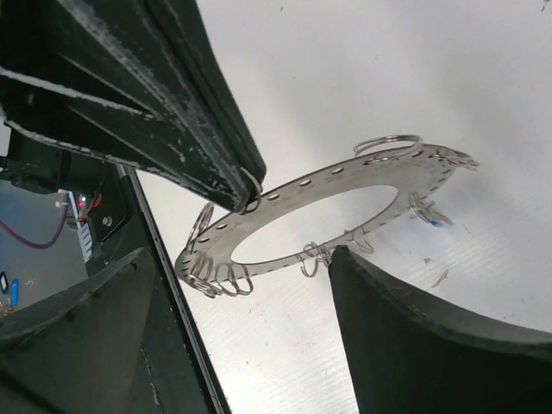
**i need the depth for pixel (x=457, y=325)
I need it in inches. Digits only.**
3.0

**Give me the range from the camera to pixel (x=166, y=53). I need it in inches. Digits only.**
3.4

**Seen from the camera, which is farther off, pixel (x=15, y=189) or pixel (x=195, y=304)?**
pixel (x=15, y=189)

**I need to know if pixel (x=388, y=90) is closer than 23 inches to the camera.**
Yes

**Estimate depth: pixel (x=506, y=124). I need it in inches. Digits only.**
11.2

